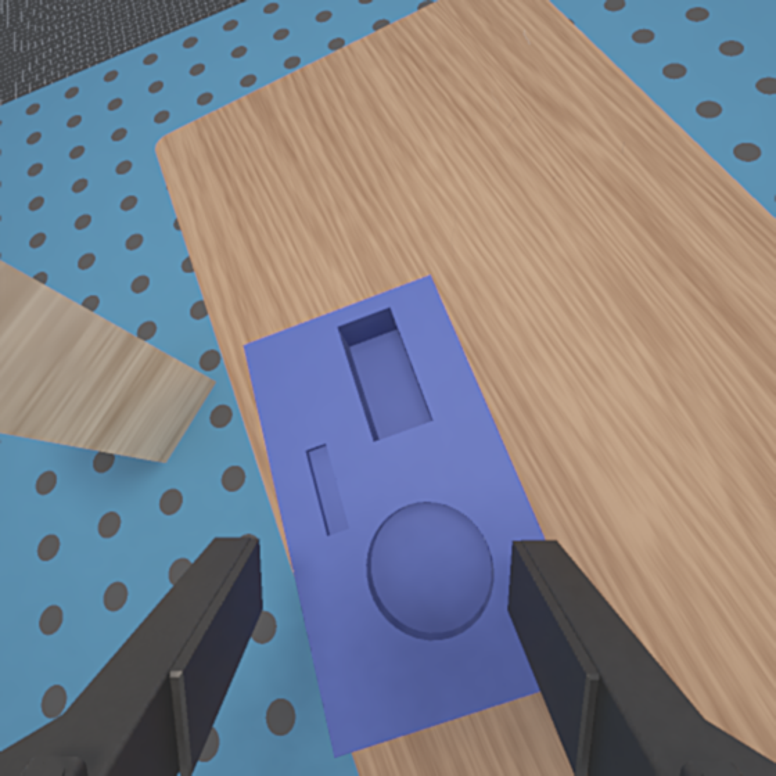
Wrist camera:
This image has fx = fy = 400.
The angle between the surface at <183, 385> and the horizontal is 90°.
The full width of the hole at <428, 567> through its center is 4 centimeters.
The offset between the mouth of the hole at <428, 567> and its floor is 1 centimeter.
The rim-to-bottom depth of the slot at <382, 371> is 2 centimeters.
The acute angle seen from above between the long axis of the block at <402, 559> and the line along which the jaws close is 71°.
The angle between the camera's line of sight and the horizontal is 70°.
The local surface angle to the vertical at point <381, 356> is 90°.
